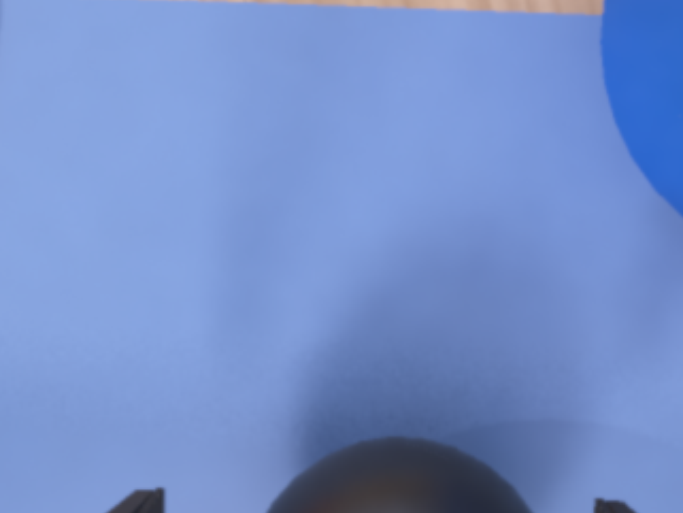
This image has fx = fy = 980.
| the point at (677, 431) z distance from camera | 8 inches |
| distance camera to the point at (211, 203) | 8 inches |
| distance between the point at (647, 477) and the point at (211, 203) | 4 inches |
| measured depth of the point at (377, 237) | 8 inches |
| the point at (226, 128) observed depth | 8 inches |
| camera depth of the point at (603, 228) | 8 inches |
